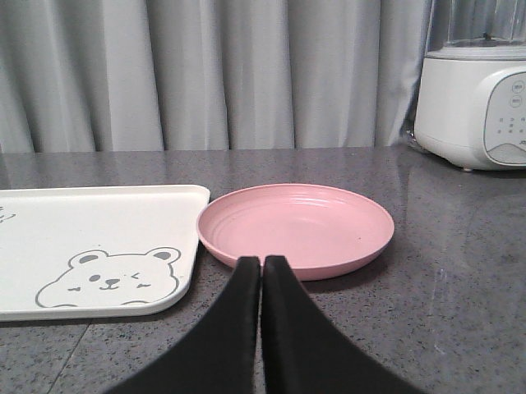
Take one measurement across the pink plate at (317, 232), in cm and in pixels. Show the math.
Real span ≈ 18.7 cm
Endpoints: (198, 232), (393, 232)
Span in pixels = 393 - 198 = 195 px
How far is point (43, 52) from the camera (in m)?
0.75
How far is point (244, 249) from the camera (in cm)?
40.1
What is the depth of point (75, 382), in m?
0.26
